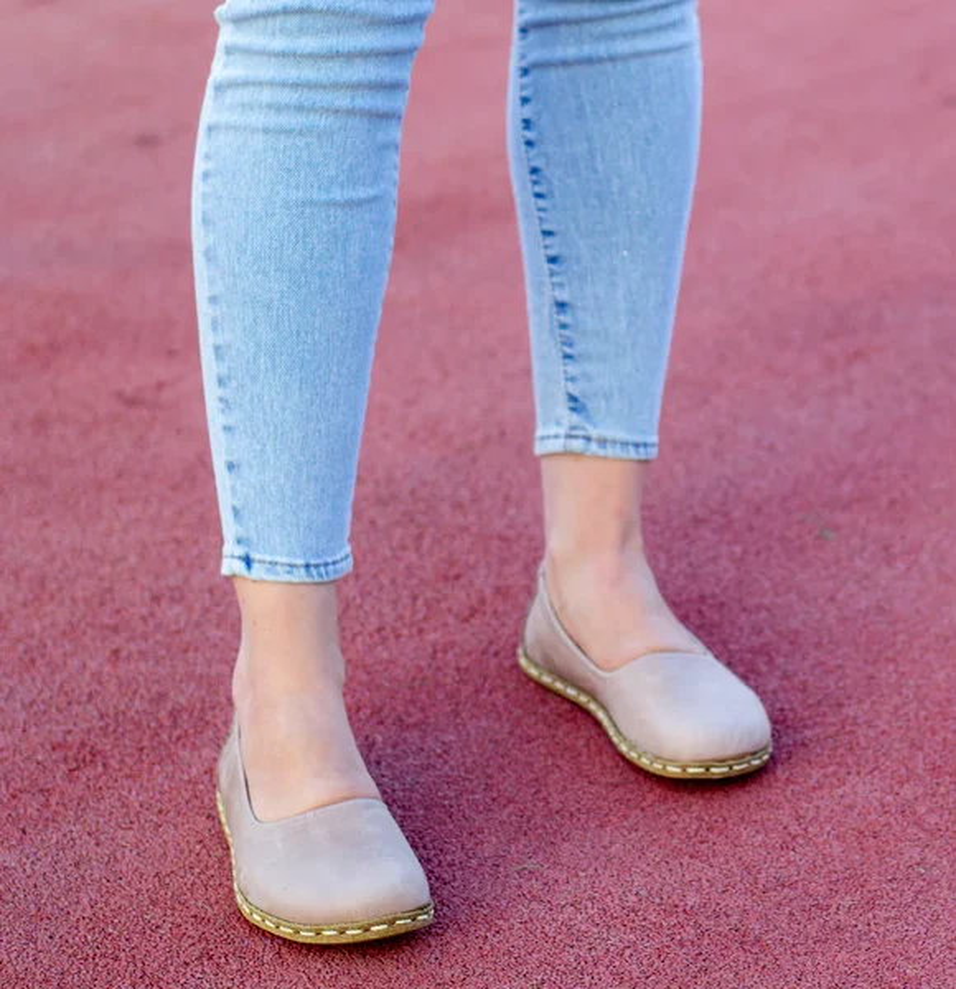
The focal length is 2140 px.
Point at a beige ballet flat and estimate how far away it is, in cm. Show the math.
Location: (653, 703)
Edge pixels: (524, 640), (768, 755)
Size in the image = sqrt((768 - 524)**2 + (755 - 640)**2) = 270 px
Real size ~ 21.4 cm
Distance = focal length * real size / size in the image = 2140 * 21.4 / 270 = 169.6 cm
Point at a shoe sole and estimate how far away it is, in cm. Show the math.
Location: (627, 747)
Edge pixels: (518, 661), (755, 770)
Size in the image = sqrt((755 - 518)**2 + (770 - 661)**2) = 261 px
Real size ~ 20.5 cm
Distance = focal length * real size / size in the image = 2140 * 20.5 / 261 = 168.1 cm
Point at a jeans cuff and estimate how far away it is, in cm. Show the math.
Location: (285, 567)
Edge pixels: (221, 566), (350, 569)
Size in the image = sqrt((350 - 221)**2 + (569 - 566)**2) = 129 px
Real size ~ 9.2 cm
Distance = focal length * real size / size in the image = 2140 * 9.2 / 129 = 152.6 cm
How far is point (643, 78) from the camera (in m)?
1.699
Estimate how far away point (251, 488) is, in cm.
151.0
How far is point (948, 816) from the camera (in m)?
1.634
